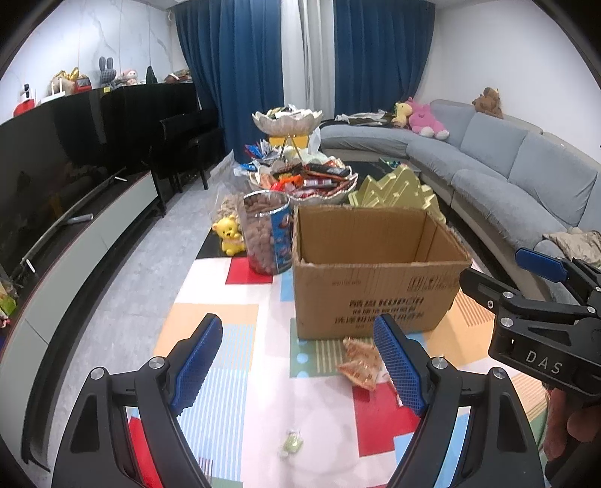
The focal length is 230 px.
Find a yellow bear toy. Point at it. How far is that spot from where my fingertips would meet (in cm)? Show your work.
Where the fingertips would meet: pixel (297, 315), depth: about 13.1 cm
Yellow bear toy: pixel (232, 243), depth: about 49.9 cm
Forward = object depth - fingertip depth = 49.9 - 13.1 = 36.8 cm
Right of the fingertips: about -14.5 cm
Down from the fingertips: about -6.2 cm
Distance = sqrt(forward^2 + right^2 + down^2) = sqrt(36.8^2 + (-14.5)^2 + (-6.2)^2) = 40.0 cm
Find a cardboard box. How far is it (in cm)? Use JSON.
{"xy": [347, 287], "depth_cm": 25.9}
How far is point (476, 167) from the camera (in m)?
1.131
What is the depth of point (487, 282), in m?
0.104
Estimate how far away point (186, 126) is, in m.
1.546
